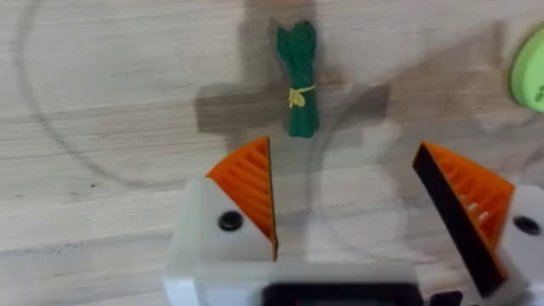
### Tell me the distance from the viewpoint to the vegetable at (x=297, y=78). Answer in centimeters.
26.7 centimeters

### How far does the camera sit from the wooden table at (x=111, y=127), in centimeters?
28.1 centimeters

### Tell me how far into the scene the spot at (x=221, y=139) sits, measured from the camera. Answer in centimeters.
29.7 centimeters

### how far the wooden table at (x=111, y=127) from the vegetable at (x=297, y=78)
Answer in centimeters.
17.3 centimeters

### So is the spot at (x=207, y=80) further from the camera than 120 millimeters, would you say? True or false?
True

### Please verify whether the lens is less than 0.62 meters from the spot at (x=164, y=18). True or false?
True

